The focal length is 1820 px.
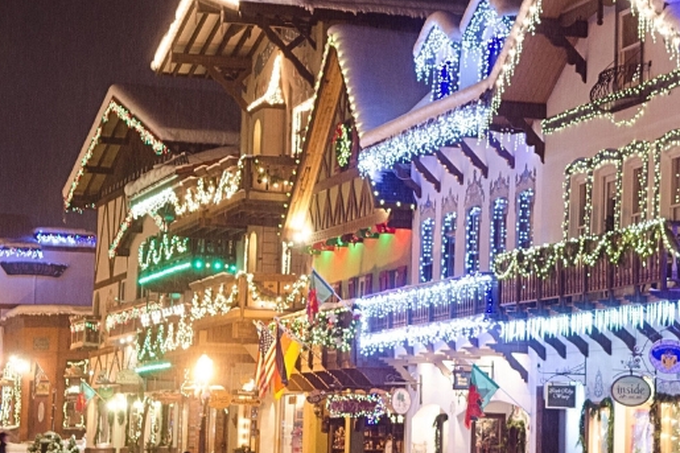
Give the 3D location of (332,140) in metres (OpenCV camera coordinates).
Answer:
(-0.21, -2.23, 47.35)

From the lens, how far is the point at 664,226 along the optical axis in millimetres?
27513

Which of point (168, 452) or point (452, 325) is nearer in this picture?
point (452, 325)

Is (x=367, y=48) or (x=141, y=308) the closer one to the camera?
(x=367, y=48)

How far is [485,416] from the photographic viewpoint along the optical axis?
3637cm

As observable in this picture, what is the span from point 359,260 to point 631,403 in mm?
17972

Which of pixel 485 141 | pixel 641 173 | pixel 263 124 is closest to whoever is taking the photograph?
pixel 641 173

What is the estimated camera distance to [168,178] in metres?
62.8

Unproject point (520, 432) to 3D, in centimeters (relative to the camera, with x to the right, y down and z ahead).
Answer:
(347, 395, 3493)

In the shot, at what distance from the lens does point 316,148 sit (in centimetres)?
4823

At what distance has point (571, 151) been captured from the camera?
111 feet

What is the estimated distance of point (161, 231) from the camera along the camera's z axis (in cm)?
6402

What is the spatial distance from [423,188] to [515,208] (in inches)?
213

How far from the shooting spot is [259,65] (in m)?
57.2

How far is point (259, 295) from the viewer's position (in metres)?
49.7

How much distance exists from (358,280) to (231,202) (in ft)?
25.0

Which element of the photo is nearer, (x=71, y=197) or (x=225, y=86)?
(x=225, y=86)

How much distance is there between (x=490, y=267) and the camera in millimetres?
36742

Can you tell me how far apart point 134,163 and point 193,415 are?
1705cm

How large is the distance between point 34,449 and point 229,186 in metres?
20.5

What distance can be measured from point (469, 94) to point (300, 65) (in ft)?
51.9

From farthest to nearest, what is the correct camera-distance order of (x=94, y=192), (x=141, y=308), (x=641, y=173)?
(x=94, y=192)
(x=141, y=308)
(x=641, y=173)

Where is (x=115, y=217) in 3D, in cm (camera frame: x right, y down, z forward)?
(-926, -39, 7591)
